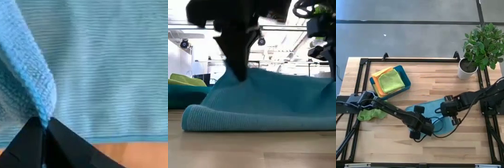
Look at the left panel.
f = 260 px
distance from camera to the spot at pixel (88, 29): 17.3 centimeters
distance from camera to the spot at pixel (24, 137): 8.2 centimeters
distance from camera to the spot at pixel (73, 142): 8.2 centimeters
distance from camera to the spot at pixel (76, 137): 8.6 centimeters
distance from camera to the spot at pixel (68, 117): 17.4 centimeters
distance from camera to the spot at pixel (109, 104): 18.2 centimeters
